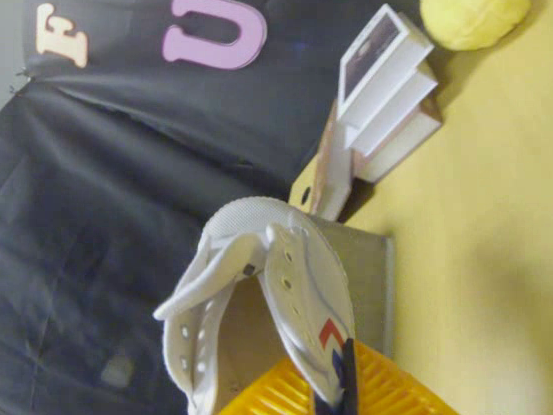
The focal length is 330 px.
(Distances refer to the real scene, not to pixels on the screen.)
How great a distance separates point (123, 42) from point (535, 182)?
49.13 inches

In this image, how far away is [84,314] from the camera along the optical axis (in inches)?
32.14

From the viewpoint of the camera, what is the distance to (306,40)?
2.688 feet

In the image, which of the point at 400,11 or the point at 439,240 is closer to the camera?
the point at 439,240

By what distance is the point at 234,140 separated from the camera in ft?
4.069

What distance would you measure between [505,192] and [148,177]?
1170mm

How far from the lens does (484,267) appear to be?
0.791ft

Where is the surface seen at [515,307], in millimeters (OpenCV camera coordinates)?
(179, 90, 192)

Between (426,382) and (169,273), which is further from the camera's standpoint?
(169,273)

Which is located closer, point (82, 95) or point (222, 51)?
point (222, 51)

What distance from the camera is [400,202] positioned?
42.2cm

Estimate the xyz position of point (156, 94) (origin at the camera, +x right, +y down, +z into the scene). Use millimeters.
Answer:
(-476, -486, 1133)

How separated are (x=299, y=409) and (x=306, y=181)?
0.895m

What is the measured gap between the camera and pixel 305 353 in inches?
3.95

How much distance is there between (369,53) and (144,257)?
90.9cm

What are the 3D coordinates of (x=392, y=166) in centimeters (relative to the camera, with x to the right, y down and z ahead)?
(17.3, -7.3, 47.0)

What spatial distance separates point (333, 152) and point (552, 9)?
442 millimetres

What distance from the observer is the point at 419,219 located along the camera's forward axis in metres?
0.367

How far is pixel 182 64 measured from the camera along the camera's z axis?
0.991 m

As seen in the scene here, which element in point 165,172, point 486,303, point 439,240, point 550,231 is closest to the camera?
point 550,231

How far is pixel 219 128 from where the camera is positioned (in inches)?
47.45

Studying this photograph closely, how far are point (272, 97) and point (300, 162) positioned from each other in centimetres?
31.7

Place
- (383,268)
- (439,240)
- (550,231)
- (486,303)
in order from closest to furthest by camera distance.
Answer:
(550,231) < (486,303) < (439,240) < (383,268)
